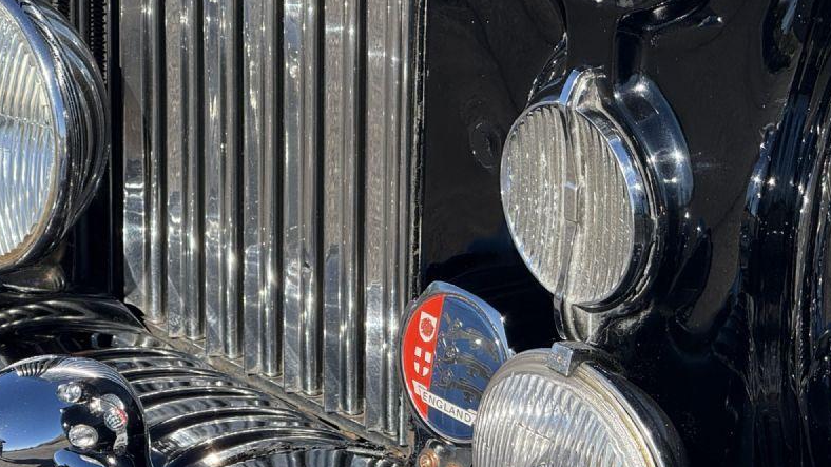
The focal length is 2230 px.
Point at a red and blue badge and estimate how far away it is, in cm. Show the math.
Pixel: (450, 357)
Opposite edges: (444, 438), (455, 287)
Apparent span = sqrt((455 - 444)^2 + (438 - 287)^2) = 151 px
Real span ≈ 8.9 cm
Depth = focal length * real span / apparent span = 2230 * 8.9 / 151 = 131.4 cm
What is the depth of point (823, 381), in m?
1.138
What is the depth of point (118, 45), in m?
1.563
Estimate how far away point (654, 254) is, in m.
1.153
